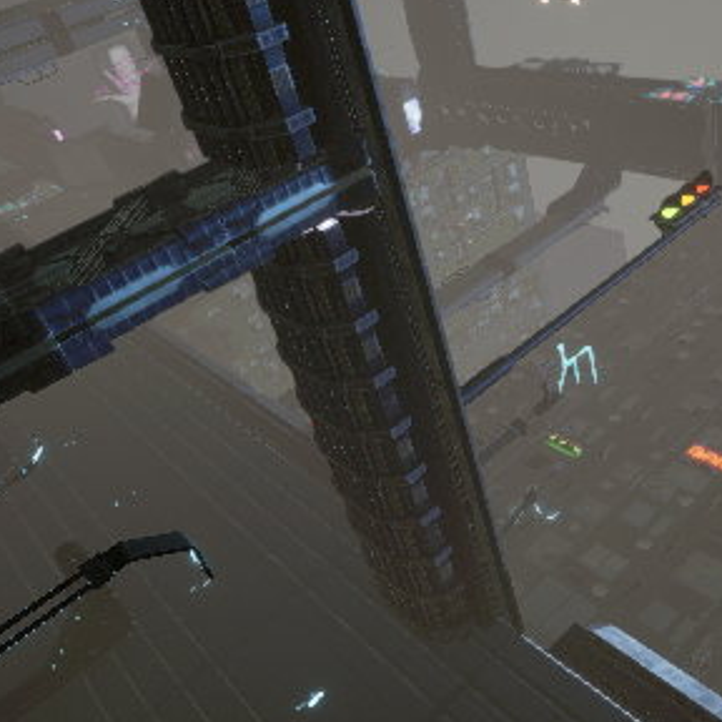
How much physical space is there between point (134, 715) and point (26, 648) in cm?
544

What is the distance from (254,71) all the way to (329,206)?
8.32 feet

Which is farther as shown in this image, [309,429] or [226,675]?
[309,429]

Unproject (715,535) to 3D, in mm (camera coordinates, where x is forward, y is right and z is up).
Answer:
(33878, 15559, -7591)

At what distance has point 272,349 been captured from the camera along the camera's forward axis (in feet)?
244

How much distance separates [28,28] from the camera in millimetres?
43876

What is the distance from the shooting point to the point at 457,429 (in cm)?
1731

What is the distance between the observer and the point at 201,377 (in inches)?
1434

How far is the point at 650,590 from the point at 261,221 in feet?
88.8

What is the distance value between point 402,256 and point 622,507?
960 inches

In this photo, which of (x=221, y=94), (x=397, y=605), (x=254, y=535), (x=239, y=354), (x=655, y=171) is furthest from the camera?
(x=239, y=354)

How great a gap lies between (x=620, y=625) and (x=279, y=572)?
1585cm

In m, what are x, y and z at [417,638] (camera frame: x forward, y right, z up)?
(21.43, 1.59, -7.36)

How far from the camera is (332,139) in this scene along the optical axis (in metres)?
13.5

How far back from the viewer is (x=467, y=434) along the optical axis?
1691 centimetres

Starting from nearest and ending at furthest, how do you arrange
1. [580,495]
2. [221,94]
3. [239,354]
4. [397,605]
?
[221,94]
[397,605]
[580,495]
[239,354]

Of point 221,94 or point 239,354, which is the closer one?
point 221,94

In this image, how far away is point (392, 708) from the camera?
65.0 feet

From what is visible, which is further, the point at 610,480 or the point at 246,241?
the point at 610,480

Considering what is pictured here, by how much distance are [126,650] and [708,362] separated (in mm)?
33160

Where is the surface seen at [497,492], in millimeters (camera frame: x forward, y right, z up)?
(38433, 6745, -6345)

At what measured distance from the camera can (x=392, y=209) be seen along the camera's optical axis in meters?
14.6

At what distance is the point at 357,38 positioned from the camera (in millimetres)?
12635
